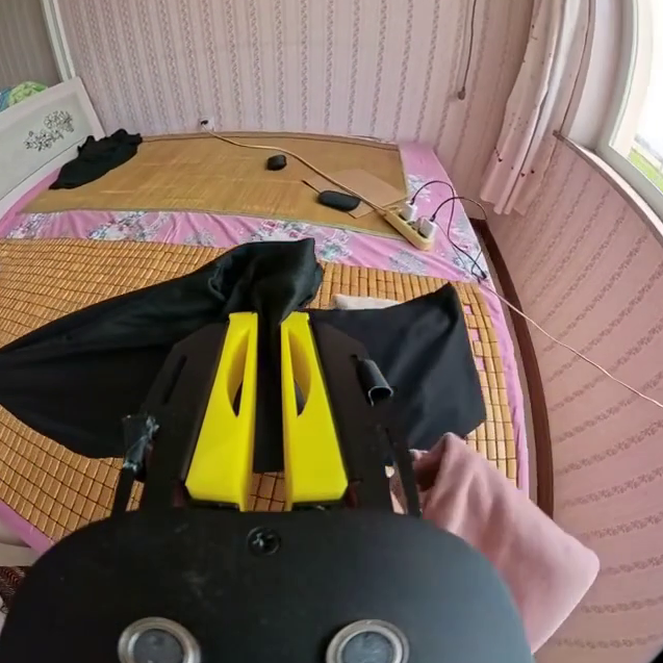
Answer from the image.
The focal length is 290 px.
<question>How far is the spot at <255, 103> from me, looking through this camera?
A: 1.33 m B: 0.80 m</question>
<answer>A: 1.33 m</answer>
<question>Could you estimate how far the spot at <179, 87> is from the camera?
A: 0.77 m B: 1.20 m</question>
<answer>B: 1.20 m</answer>
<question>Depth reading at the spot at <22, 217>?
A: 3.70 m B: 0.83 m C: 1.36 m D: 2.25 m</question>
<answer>B: 0.83 m</answer>
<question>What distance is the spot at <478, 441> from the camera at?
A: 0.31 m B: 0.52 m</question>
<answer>B: 0.52 m</answer>
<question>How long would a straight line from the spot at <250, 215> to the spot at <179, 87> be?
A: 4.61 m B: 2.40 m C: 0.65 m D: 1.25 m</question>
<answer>D: 1.25 m</answer>
